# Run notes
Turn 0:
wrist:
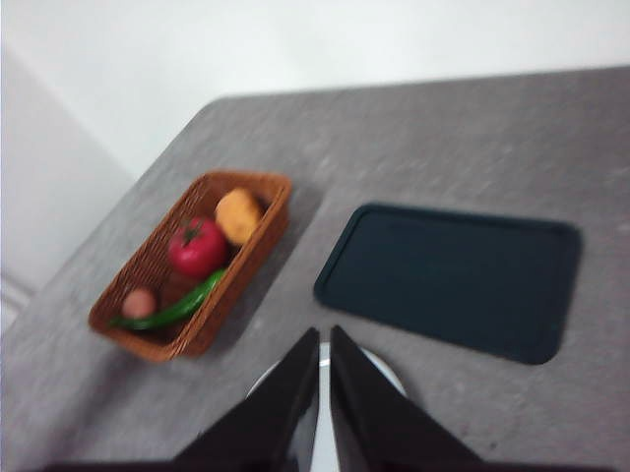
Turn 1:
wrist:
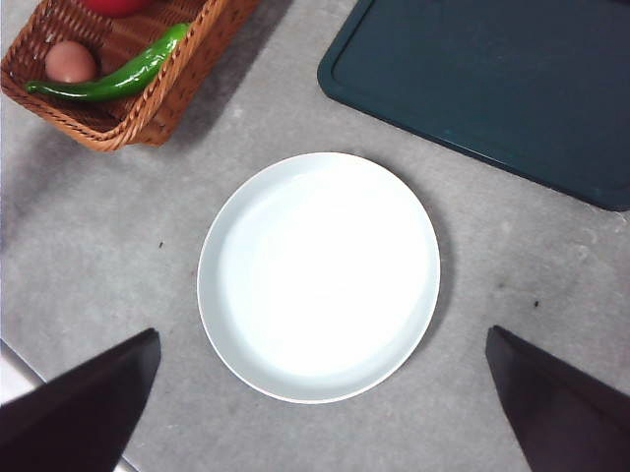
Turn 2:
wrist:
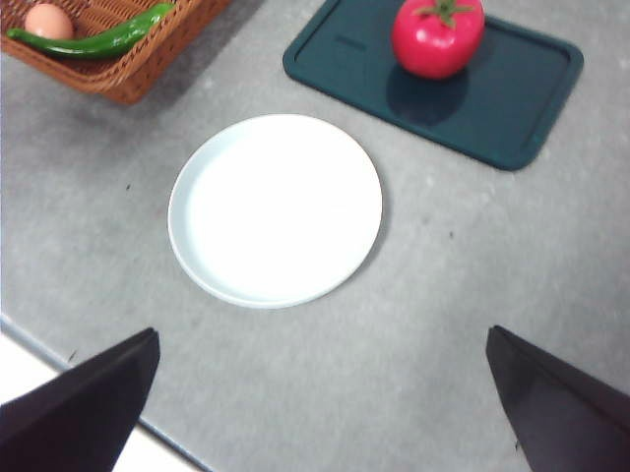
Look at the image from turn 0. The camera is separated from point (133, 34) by 98.6cm.
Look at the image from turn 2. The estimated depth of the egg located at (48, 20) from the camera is 45.2cm.
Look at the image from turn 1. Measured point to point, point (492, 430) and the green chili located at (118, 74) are 41.8cm apart.
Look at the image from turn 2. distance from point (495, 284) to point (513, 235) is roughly 4.7cm
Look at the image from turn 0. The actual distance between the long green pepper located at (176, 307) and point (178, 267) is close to 6.5cm.
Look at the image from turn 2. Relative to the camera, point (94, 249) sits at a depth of 40.0cm.
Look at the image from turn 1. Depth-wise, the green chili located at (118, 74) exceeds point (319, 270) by 6.9cm.
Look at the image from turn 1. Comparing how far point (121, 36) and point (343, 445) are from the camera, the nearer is point (343, 445).
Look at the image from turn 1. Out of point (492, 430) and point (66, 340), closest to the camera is point (492, 430).
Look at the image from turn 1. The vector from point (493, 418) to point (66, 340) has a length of 35.0cm.
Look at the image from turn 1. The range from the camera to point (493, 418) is 28.3cm.
